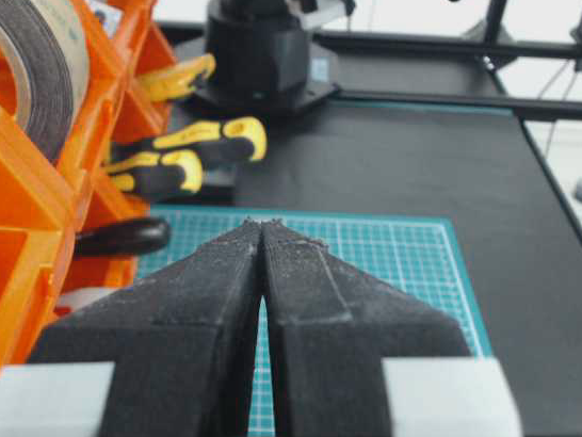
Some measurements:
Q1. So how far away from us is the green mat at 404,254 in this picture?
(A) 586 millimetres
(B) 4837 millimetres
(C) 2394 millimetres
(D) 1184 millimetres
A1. A

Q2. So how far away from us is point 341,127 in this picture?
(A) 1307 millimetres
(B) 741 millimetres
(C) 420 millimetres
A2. B

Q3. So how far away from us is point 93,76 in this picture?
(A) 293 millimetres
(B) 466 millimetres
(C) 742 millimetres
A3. A

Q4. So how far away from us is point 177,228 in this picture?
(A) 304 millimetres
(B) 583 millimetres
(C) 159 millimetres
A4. B

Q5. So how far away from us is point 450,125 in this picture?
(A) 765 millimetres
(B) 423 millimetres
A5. A

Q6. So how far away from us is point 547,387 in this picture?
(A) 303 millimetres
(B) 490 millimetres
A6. B

